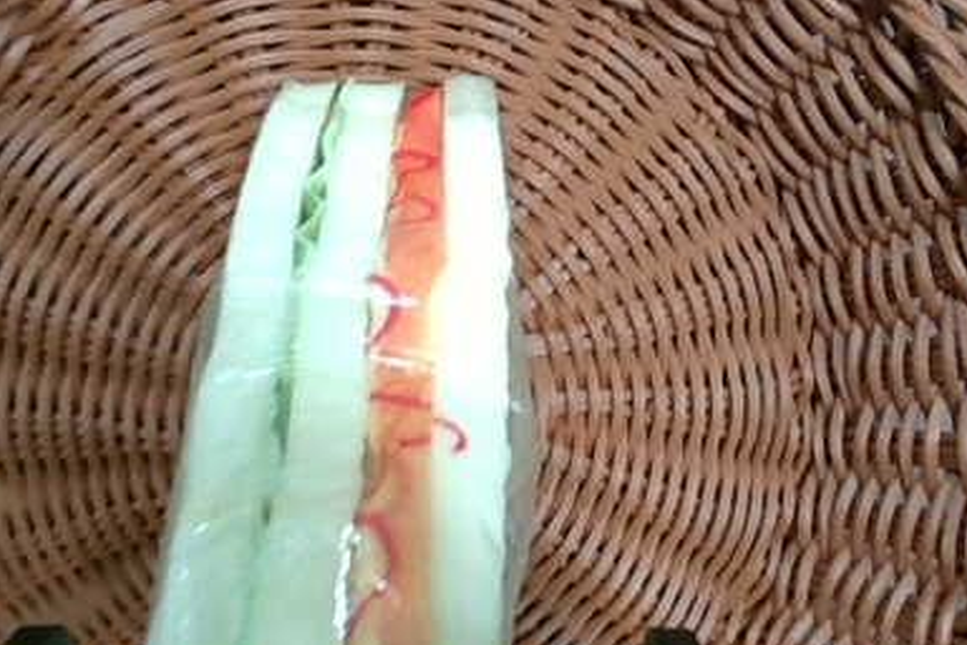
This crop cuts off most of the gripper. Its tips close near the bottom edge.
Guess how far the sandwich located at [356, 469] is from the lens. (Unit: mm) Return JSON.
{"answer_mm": 147}
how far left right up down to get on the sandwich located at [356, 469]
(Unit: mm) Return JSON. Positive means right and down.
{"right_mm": 0, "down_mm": -34}
